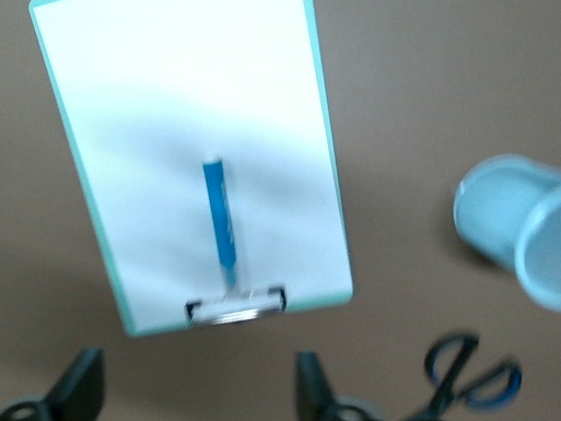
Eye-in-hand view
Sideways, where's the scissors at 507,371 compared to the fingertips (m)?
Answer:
0.286 m right
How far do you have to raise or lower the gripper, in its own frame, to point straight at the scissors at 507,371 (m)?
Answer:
0.122 m down
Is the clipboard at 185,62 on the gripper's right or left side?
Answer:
left
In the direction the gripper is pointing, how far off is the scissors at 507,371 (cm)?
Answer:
23.3 cm
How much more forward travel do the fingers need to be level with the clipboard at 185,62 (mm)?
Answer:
202 mm
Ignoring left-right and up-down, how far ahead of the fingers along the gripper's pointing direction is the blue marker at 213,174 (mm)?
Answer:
203 mm
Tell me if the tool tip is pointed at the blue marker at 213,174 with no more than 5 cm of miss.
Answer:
nope
